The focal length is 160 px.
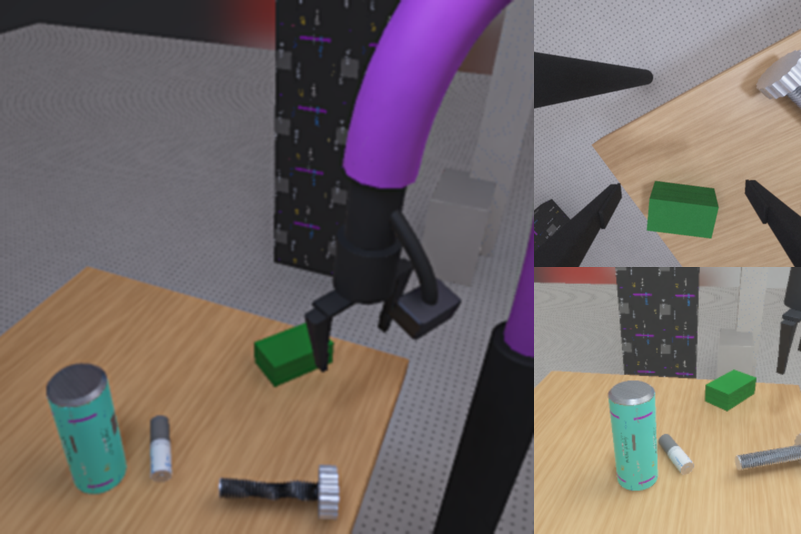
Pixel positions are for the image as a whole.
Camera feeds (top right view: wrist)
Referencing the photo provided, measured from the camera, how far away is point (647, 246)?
144.5 cm

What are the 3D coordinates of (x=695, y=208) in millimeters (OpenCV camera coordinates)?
(35, 90, 197)

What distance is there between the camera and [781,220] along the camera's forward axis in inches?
2.79

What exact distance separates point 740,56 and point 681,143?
87.9 cm

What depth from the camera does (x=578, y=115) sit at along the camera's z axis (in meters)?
1.095

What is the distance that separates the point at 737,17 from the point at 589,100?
1.007 metres

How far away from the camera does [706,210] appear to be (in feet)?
0.644

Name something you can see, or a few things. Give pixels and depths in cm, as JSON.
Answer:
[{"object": "block", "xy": [682, 209], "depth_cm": 20.0}]

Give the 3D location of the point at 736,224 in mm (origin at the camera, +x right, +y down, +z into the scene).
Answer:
(106, 136, 242)

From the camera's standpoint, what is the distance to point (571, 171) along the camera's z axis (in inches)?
49.62

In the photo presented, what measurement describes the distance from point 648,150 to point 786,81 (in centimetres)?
17.1

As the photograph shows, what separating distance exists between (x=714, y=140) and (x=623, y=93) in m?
0.910

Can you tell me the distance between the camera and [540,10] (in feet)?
2.937

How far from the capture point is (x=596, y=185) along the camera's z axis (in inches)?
50.47

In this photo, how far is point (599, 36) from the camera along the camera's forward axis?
901 mm
